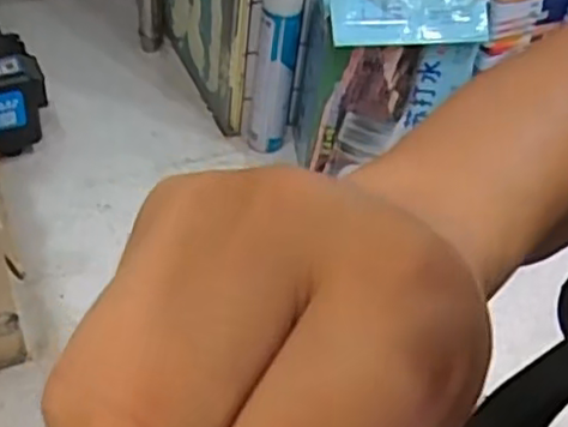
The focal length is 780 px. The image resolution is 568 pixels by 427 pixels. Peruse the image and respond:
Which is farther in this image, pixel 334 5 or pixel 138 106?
pixel 138 106

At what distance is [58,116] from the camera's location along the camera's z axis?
1.461 m

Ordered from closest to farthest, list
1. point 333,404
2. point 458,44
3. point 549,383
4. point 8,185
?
1. point 333,404
2. point 549,383
3. point 458,44
4. point 8,185

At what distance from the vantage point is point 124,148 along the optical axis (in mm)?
1483

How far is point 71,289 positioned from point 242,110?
46.8cm

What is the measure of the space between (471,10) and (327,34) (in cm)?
22.1

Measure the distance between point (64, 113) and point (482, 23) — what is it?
2.561ft

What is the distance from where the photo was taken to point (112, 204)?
1355 mm

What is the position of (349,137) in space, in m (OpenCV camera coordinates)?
(0.111, -0.130, 1.331)

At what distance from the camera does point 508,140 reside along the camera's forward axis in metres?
0.265

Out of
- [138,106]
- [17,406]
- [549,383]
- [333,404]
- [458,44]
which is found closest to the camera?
[333,404]

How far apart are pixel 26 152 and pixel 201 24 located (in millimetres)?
419

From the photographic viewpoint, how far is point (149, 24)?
1.706 meters

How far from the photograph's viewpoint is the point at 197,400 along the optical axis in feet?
0.365

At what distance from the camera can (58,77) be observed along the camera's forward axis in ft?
4.930

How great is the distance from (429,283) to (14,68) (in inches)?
51.15

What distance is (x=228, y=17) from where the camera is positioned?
1.368m

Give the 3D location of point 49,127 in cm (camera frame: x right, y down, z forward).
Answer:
(-43.4, -15.9, 144.1)

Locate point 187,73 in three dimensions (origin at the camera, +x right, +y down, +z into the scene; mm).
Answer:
(-202, -292, 1627)

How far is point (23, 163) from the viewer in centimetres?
137.5

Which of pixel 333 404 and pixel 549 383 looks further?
pixel 549 383

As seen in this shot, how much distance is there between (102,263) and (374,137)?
0.500m

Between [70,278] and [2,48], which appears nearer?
[70,278]
